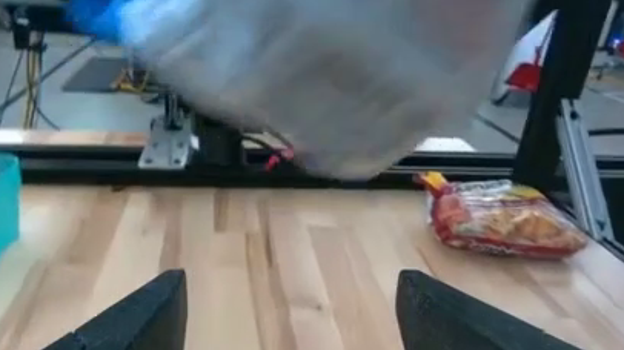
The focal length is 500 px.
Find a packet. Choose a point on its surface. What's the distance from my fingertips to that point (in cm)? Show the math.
Where the fingertips would meet: pixel (295, 291), depth: about 11.0 cm
Packet: pixel (495, 217), depth: about 42.2 cm
Forward = object depth - fingertip depth = 42.2 - 11.0 = 31.2 cm
Right of the fingertips: about 20.0 cm
Down from the fingertips: about -0.8 cm
Distance = sqrt(forward^2 + right^2 + down^2) = sqrt(31.2^2 + 20.0^2 + (-0.8)^2) = 37.1 cm
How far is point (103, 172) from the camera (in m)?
0.528
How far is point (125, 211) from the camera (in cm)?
48.0
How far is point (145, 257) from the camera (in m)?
0.409
